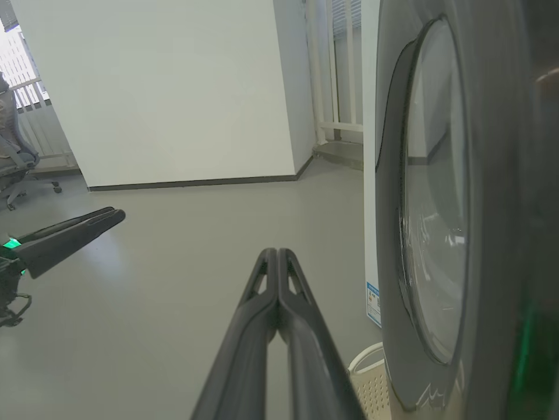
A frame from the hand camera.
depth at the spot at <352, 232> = 1.08 m
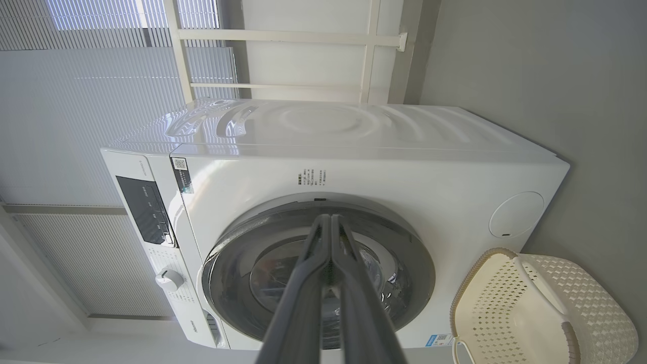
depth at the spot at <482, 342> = 0.52 m
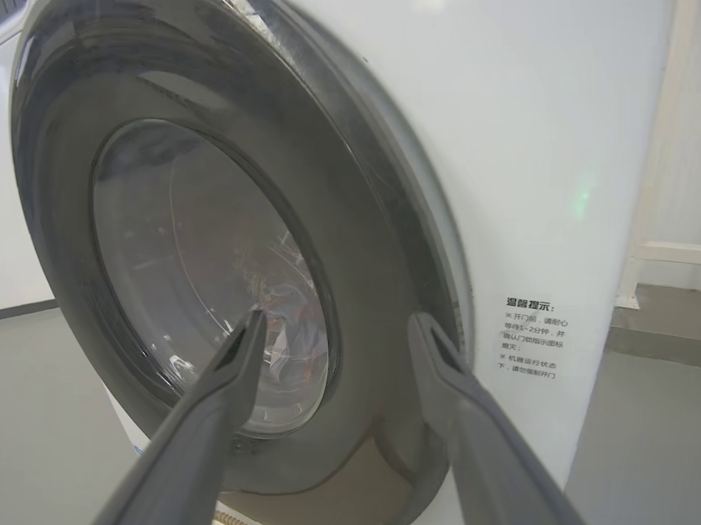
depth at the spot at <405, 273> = 0.17 m
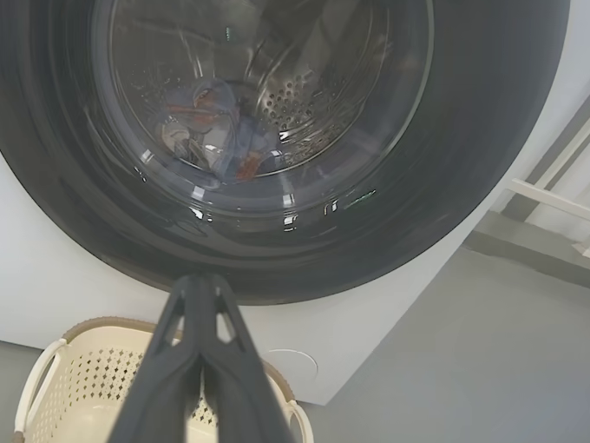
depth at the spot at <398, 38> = 0.38 m
